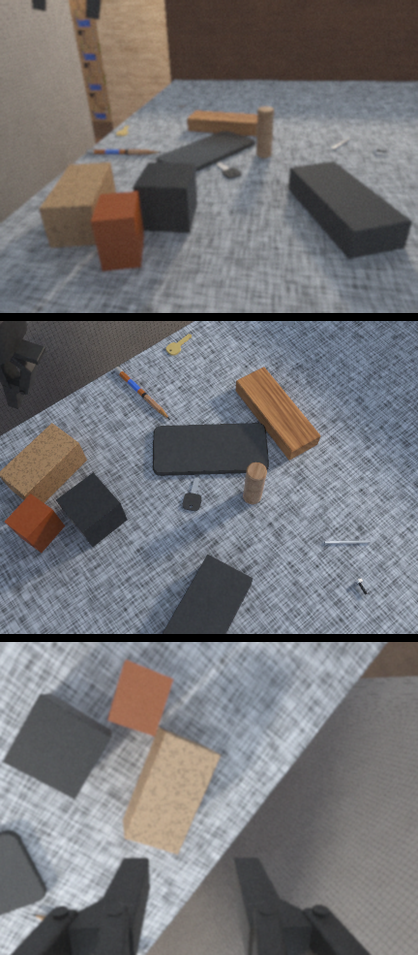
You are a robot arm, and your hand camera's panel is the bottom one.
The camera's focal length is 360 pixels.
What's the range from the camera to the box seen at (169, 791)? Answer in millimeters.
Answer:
Approximately 298 mm.
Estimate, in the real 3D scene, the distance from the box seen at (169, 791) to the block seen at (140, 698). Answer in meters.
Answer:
Close to 0.077 m.
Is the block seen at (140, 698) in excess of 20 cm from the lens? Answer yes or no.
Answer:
Yes.
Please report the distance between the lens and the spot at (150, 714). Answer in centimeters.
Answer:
26.9 cm from the camera.
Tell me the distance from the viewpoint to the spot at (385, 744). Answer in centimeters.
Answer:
It's 75.8 cm away.
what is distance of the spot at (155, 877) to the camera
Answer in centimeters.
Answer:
Estimated at 36.9 cm.
